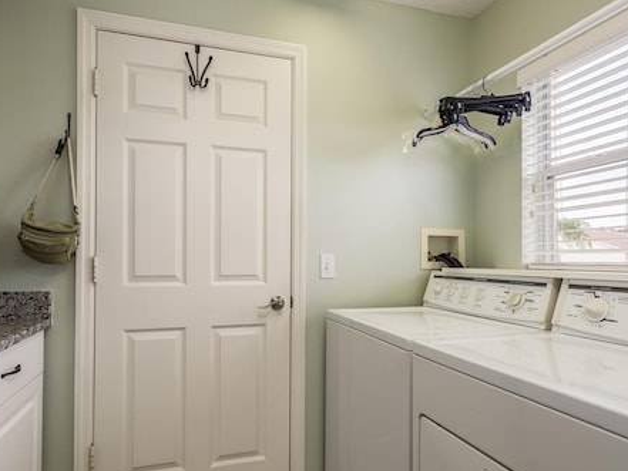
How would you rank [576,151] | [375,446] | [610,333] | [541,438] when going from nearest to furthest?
[541,438] → [610,333] → [375,446] → [576,151]

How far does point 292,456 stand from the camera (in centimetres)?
177

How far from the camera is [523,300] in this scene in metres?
1.45

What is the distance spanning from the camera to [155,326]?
162 cm

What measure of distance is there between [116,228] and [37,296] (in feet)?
1.30

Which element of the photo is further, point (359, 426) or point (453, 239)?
point (453, 239)

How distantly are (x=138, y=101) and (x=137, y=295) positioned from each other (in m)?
0.83

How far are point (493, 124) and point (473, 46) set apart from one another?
20.3 inches

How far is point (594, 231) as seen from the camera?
5.19 ft

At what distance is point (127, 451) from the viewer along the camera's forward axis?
155 centimetres

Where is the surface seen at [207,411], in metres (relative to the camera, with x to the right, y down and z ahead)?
(-0.49, 0.80, 1.66)

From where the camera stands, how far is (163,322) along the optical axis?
163 cm

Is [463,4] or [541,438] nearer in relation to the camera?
[541,438]

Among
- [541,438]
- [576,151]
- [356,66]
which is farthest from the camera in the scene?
[356,66]

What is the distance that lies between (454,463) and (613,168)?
1.28 metres

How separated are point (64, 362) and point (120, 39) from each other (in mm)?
1374

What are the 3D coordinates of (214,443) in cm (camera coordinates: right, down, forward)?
(-46, 95, 167)

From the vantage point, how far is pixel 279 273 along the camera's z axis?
5.93 ft

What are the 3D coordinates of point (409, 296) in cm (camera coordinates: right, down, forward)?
(50, 33, 203)

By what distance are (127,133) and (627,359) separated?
6.11 feet

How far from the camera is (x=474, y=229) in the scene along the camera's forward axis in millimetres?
2175

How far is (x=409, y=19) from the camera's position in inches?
83.5
